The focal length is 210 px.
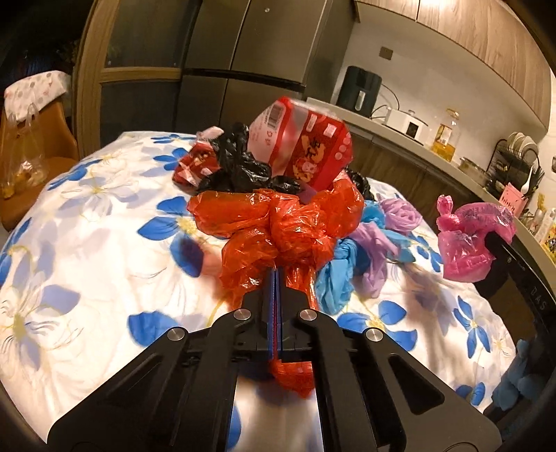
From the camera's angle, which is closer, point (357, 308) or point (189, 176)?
point (357, 308)

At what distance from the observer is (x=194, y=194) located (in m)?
0.233

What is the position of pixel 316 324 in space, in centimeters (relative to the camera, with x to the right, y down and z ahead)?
(1.5, 3.9, 7.3)

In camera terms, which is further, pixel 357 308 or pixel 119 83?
pixel 119 83

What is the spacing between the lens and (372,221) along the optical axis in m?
0.186

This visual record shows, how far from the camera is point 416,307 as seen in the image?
186 millimetres

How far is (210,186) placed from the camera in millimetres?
197

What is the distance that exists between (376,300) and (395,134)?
2.770 ft

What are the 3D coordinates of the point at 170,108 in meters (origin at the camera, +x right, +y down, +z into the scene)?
(-0.634, -0.676, 1.026)

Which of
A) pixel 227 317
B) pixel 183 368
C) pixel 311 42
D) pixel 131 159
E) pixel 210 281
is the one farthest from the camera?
pixel 311 42

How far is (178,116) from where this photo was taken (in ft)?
3.372

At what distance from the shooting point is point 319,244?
0.407 feet

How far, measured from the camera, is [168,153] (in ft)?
1.031

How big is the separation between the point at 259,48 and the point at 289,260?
961 mm

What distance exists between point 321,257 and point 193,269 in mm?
94

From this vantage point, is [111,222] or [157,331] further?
[111,222]

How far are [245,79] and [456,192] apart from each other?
3.673ft

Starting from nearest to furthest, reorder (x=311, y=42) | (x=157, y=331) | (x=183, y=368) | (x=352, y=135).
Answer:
(x=183, y=368), (x=157, y=331), (x=311, y=42), (x=352, y=135)

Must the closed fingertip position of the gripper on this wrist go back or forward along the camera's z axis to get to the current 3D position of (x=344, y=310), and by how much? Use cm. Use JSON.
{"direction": "forward", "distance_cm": 3.2}

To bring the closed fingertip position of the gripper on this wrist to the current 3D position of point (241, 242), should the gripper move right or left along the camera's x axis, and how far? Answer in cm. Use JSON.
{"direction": "left", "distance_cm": 2.0}

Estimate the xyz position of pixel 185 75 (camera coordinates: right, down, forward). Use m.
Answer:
(-0.500, -0.808, 0.895)

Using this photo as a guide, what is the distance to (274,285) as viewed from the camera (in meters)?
0.102

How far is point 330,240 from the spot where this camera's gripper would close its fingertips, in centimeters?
4.2

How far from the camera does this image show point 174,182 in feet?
0.793

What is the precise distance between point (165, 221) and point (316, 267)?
0.141m

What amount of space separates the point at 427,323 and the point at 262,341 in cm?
21.3

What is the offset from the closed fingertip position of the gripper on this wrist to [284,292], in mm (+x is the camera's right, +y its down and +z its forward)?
(4, -1, -34)
